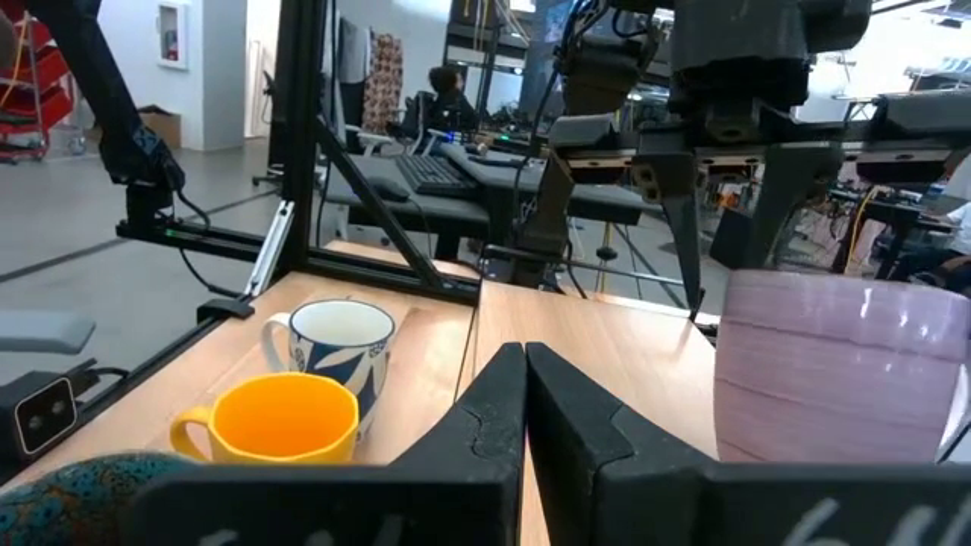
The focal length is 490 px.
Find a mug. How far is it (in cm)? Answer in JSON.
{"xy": [281, 422], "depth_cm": 35.3}
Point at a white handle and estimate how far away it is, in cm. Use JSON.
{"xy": [281, 319], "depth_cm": 42.0}
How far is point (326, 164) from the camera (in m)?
0.791
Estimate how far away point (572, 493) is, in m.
0.070
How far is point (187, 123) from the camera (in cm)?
457.6
